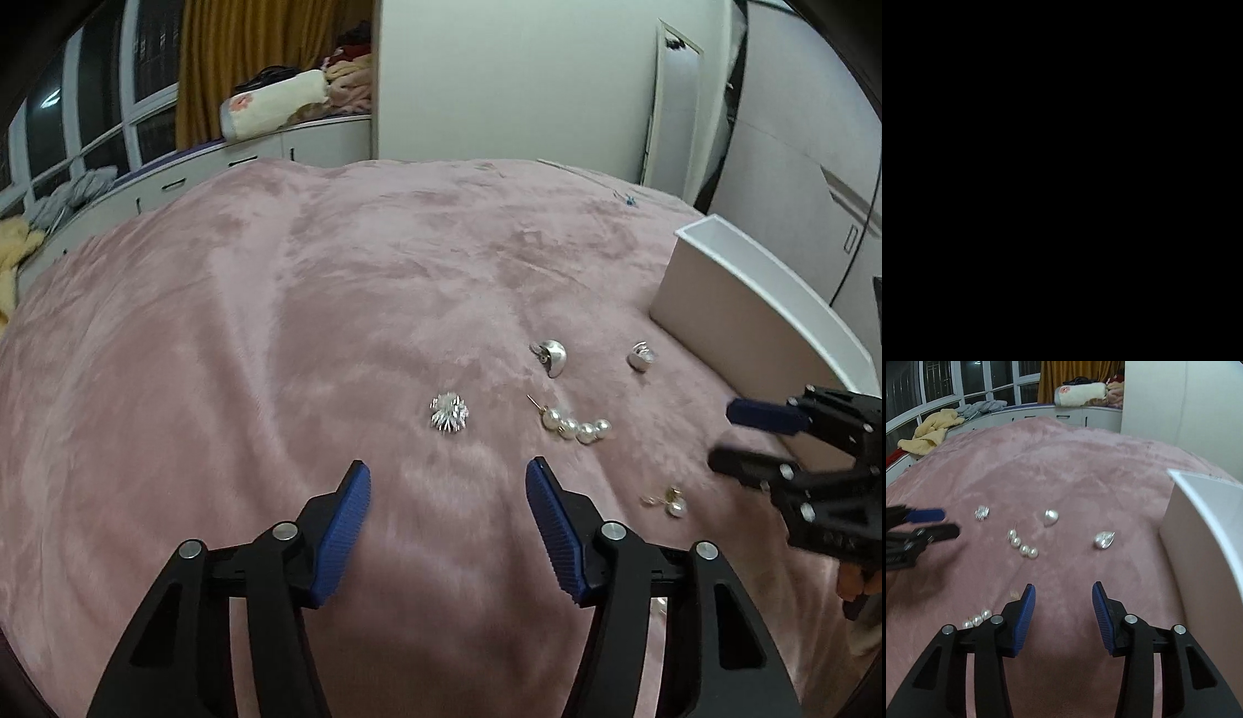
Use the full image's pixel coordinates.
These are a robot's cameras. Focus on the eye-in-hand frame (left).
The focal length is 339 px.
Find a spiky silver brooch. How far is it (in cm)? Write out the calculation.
Pixel: (449, 413)
Endpoints: (431, 413), (467, 411)
Apparent size = √((467 − 431)² + (413 − 411)²) = 36 px
Real size ≈ 1.9 cm
Depth = focal length × real size ÷ apparent size = 339 × 1.9 ÷ 36 = 17.9 cm
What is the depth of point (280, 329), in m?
0.201
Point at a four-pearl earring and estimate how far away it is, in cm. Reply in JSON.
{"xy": [576, 427], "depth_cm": 17.7}
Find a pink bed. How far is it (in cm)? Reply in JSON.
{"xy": [275, 332], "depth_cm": 19.9}
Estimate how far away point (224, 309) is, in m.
0.178
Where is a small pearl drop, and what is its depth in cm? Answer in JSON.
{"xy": [669, 500], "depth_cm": 15.6}
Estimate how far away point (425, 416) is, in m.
0.164
